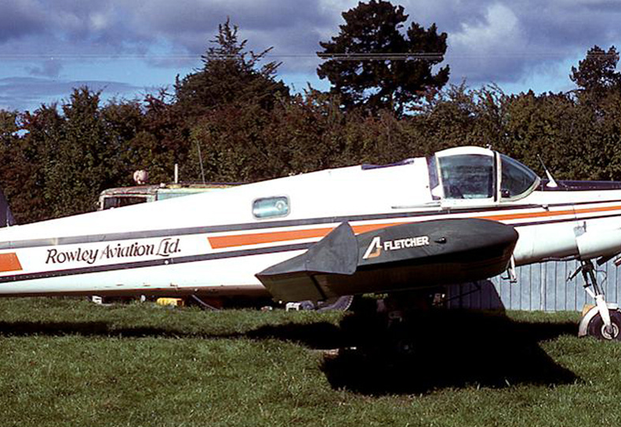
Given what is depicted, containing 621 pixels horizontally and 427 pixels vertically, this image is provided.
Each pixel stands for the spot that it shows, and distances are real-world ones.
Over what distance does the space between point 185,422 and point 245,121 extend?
21.0 m

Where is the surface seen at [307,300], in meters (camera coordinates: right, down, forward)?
(-0.03, 0.95, 9.34)

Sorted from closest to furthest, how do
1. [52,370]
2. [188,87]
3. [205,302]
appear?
[52,370] < [205,302] < [188,87]

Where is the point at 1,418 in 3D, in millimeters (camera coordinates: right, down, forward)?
(-2870, 1906, 7753)

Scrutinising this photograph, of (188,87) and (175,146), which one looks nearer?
(175,146)

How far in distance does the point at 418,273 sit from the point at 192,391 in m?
2.68

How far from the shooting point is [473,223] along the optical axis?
8.81 metres

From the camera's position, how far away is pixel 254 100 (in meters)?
40.0

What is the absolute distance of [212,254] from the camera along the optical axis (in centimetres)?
1052

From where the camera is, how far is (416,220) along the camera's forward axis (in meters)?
10.3

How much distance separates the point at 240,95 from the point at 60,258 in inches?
1344

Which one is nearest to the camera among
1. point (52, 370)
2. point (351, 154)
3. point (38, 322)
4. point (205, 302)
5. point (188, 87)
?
point (52, 370)

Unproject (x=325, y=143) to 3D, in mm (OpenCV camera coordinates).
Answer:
(417, -1938, 24039)

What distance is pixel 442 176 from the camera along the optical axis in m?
10.4

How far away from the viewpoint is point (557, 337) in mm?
11435

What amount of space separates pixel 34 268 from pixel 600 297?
737cm

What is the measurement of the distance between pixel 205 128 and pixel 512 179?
712 inches

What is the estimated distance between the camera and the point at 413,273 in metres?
9.11

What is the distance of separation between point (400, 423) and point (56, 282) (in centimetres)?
498

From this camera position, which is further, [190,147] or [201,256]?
[190,147]

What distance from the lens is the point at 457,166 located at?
34.2 ft

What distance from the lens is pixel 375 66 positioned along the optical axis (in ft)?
153

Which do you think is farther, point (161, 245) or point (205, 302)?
point (205, 302)
